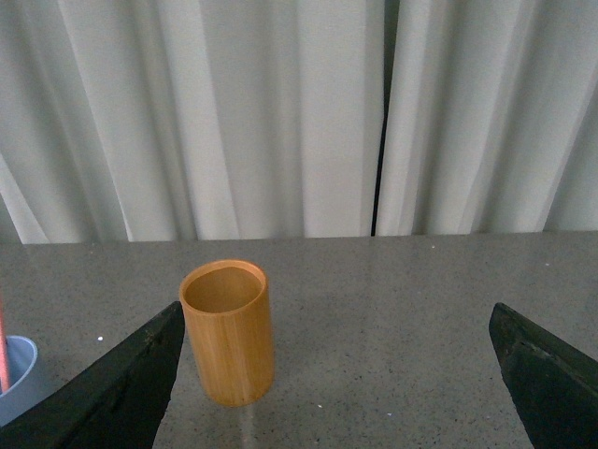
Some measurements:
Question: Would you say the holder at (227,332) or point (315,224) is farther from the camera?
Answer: Point (315,224)

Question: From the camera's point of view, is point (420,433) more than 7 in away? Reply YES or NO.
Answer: YES

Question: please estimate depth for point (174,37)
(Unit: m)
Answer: 0.502 m

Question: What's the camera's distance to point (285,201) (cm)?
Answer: 66.6 cm

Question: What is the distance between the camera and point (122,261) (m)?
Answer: 0.600 m

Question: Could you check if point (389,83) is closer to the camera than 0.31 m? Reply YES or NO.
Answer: NO

